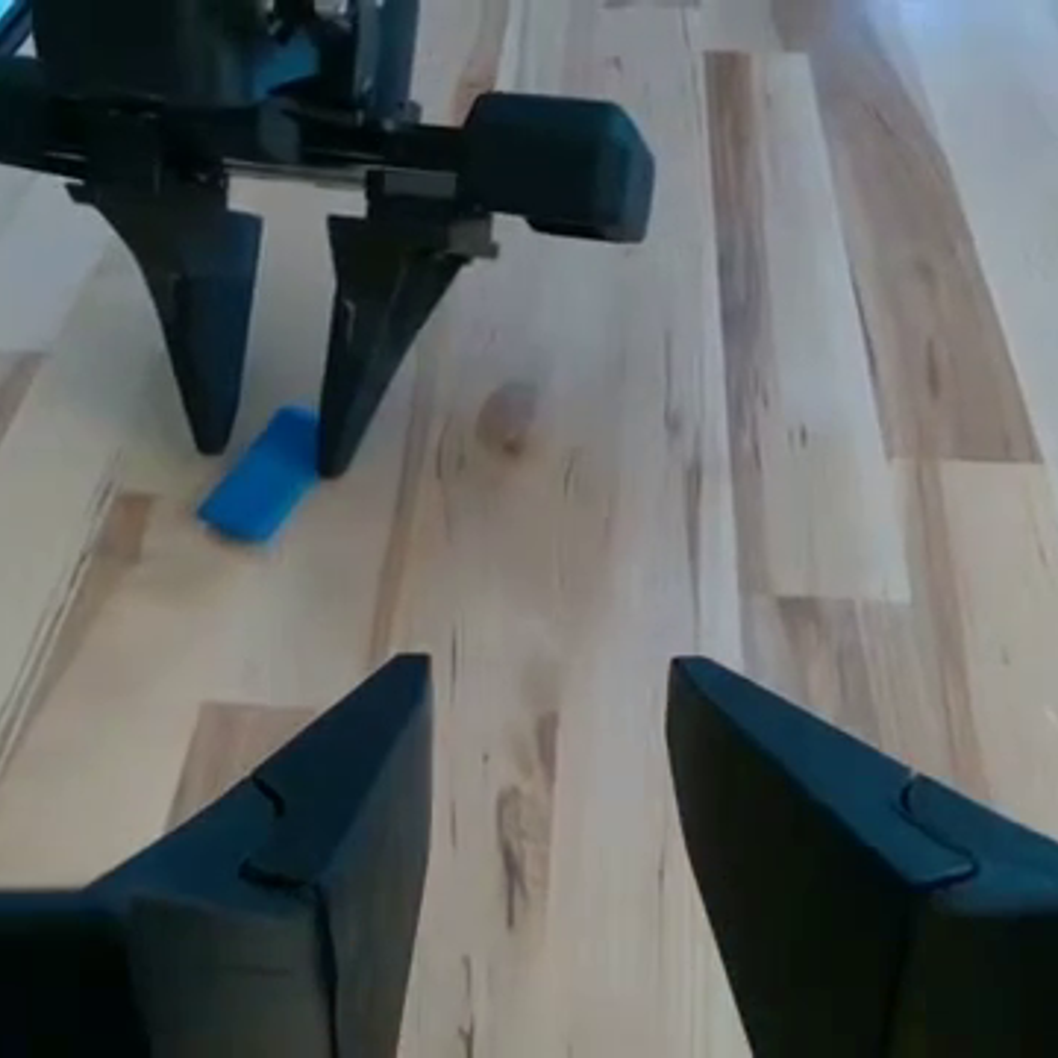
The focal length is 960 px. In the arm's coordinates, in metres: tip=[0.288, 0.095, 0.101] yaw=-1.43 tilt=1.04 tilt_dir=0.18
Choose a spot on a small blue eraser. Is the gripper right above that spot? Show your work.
Small blue eraser: pixel (251, 504)
Where the gripper would land: (559, 955)
Gap right in the image ~ -0.078 m
Gap up in the image ~ 0.116 m
Image right, in the arm's axes = (cos(yaw), sin(yaw)) = (cos(-1.43), sin(-1.43)) = (0.140, -0.990)
Image up, in the arm's axes = (-sin(yaw), cos(yaw)) = (0.990, 0.140)
Move = gap right * image right + gap up * image up = -0.078 * (0.140, -0.990) + 0.116 * (0.990, 0.140) = (0.104, 0.093) m
Target = tip + move = (0.288, 0.095) + (0.104, 0.093) = (0.392, 0.188) m
Length of the move = sqrt(0.104**2 + 0.093**2) = 0.140 m
Lined up (within 0.02 m)? 0.140 >= 0.02, so no
